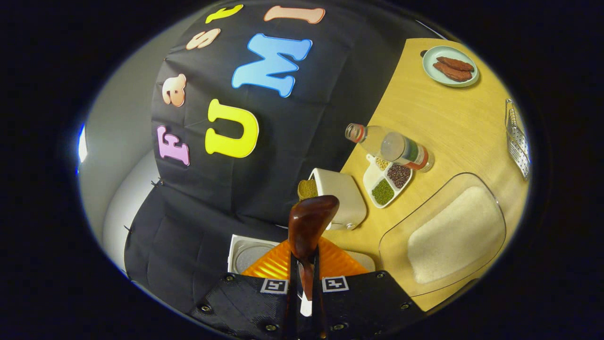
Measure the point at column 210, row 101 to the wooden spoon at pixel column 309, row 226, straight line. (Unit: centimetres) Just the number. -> 82.6
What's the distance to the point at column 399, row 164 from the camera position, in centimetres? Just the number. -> 24.7
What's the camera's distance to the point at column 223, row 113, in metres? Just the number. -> 0.635
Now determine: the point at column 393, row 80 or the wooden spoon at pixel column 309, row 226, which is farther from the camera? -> point at column 393, row 80
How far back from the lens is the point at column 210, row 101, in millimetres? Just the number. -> 588
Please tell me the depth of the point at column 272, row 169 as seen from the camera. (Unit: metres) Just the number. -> 0.841
